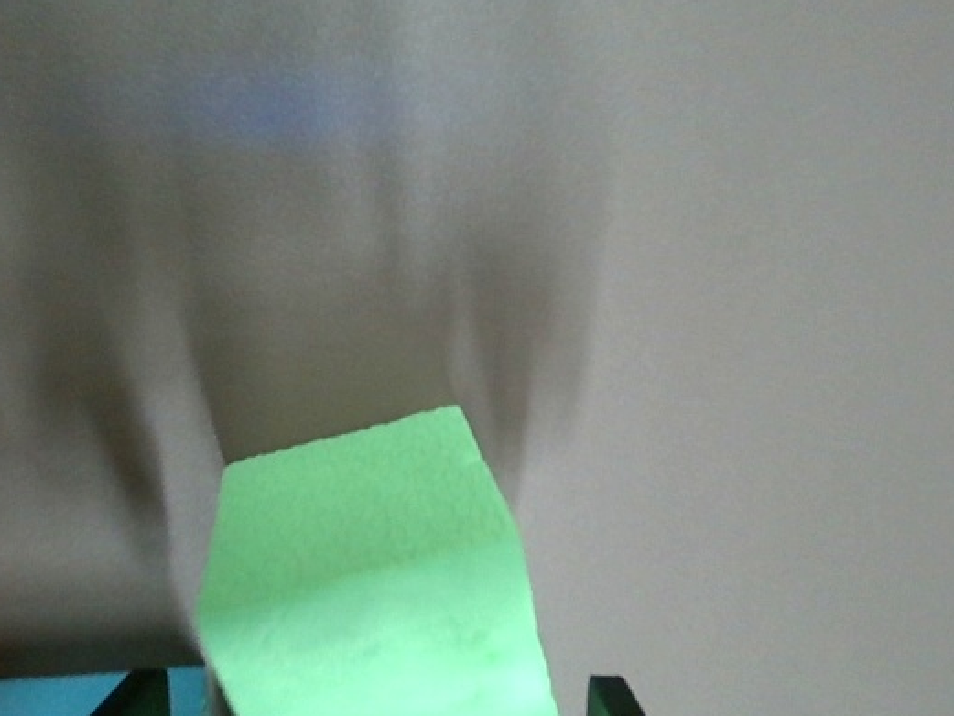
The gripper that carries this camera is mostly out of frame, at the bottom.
The gripper's vertical error to the green block at (374, 619), expressed in its own frame, is 0.04 meters up.
